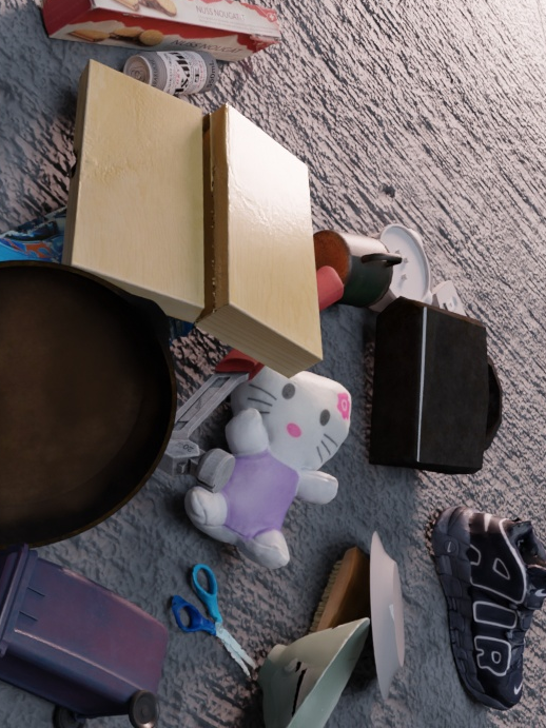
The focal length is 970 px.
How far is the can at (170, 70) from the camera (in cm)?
99.8
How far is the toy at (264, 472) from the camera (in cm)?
95.0
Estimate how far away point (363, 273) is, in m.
1.060
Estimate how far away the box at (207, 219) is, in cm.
88.5
